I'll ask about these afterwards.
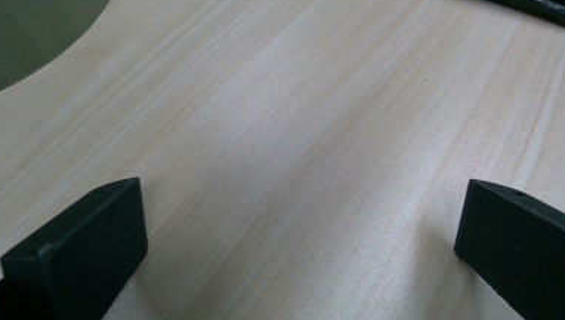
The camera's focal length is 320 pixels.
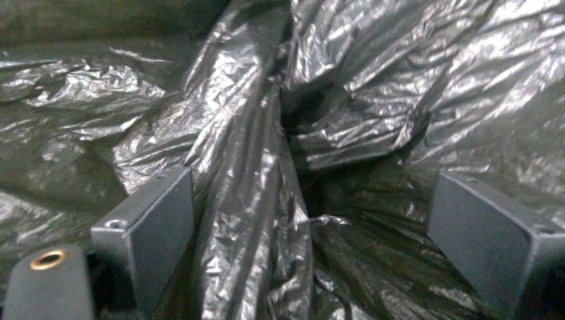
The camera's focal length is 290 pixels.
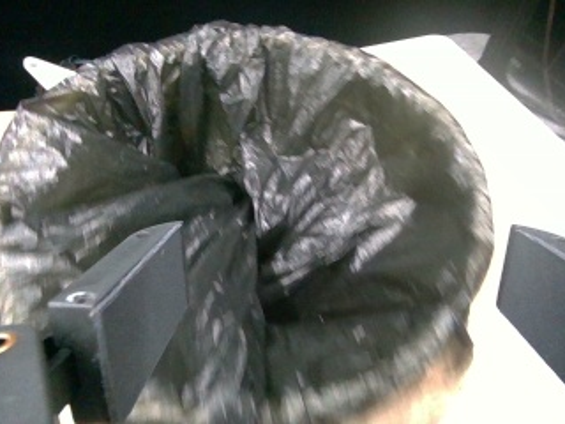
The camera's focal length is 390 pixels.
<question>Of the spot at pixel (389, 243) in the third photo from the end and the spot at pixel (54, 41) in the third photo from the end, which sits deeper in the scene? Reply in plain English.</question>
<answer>In terms of distance to the camera, between the spot at pixel (389, 243) in the third photo from the end and the spot at pixel (54, 41) in the third photo from the end the larger belongs to the spot at pixel (54, 41) in the third photo from the end.</answer>
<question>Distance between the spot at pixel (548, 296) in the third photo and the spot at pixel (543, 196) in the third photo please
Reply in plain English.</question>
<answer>The straight-line distance between the spot at pixel (548, 296) in the third photo and the spot at pixel (543, 196) in the third photo is 409 millimetres.</answer>
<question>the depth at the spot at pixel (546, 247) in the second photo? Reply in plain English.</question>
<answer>The spot at pixel (546, 247) in the second photo sits 60 millimetres from the camera.</answer>
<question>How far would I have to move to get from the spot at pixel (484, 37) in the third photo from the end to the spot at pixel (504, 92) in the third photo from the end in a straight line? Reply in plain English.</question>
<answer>The Euclidean distance from the spot at pixel (484, 37) in the third photo from the end to the spot at pixel (504, 92) in the third photo from the end measures 30 millimetres.</answer>
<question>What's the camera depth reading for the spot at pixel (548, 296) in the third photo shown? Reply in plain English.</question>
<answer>In camera coordinates, the spot at pixel (548, 296) in the third photo shown has a depth of 77 millimetres.</answer>
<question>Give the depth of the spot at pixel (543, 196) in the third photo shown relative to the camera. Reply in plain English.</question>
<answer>From where the picture was taken, the spot at pixel (543, 196) in the third photo shown is about 410 millimetres away.</answer>
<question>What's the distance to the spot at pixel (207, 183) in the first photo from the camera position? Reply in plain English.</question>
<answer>The distance between the lens and the spot at pixel (207, 183) in the first photo is 107 millimetres.</answer>
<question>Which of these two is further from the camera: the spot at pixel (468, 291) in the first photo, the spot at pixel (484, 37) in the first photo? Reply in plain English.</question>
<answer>Of the pair the spot at pixel (468, 291) in the first photo and the spot at pixel (484, 37) in the first photo, the one farther out is the spot at pixel (484, 37) in the first photo.</answer>
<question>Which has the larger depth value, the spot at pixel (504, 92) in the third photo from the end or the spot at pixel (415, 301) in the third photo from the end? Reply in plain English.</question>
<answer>In terms of distance to the camera, between the spot at pixel (504, 92) in the third photo from the end and the spot at pixel (415, 301) in the third photo from the end the larger belongs to the spot at pixel (504, 92) in the third photo from the end.</answer>
